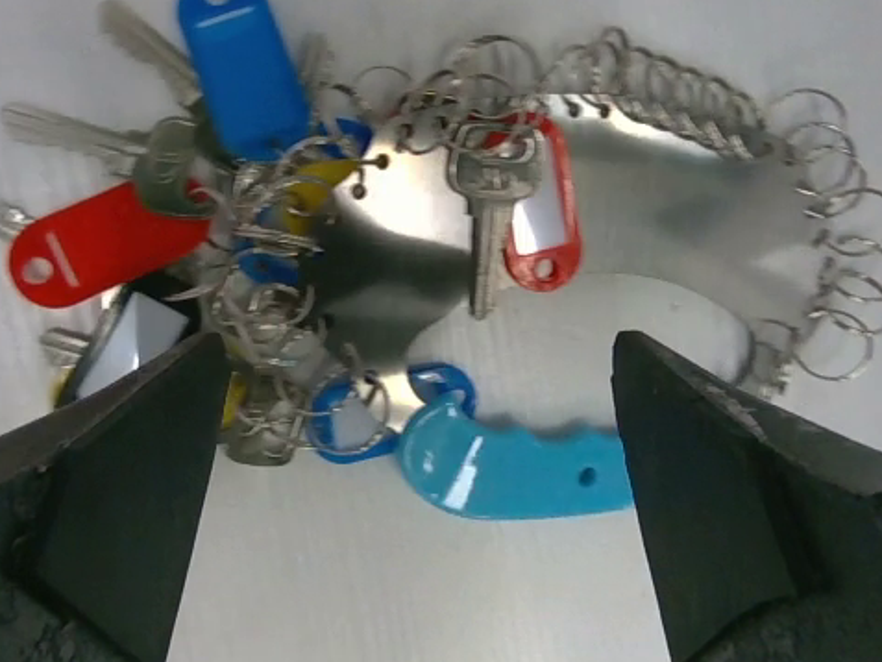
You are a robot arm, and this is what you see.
Is the red tag near (x=102, y=243) neither left of the centre nor in the exact middle of the photo?
a: yes
b: no
Answer: b: no
Taking the top-left corner as the origin, which would have the minimum y pixel coordinate, the light-blue plastic handle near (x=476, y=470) or the red tag near (x=102, y=243)?
a: the light-blue plastic handle
b: the red tag
Answer: b: the red tag
After spinning the image half a turn, is the blue tag near (x=257, y=108) on the right-hand side?
a: no
b: yes
Answer: b: yes
If the photo were flipped upside down, which of the light-blue plastic handle or the blue tag near (x=257, y=108) would end up nearer the top edge?
a: the light-blue plastic handle
b: the blue tag
Answer: a: the light-blue plastic handle
